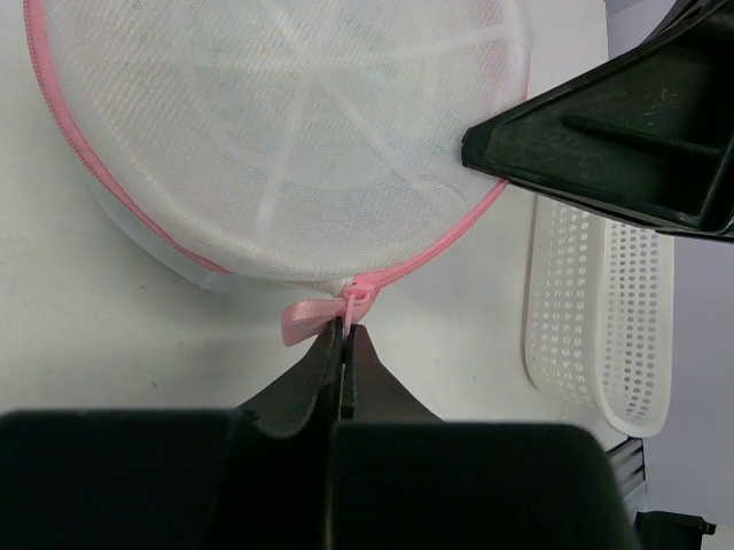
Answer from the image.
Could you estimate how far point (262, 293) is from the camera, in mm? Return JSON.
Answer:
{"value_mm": 272}
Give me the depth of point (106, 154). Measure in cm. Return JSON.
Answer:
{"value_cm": 10.7}
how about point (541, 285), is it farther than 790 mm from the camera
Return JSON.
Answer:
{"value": false}
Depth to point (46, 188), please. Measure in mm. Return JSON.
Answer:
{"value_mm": 202}
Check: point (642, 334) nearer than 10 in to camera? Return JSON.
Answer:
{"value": false}
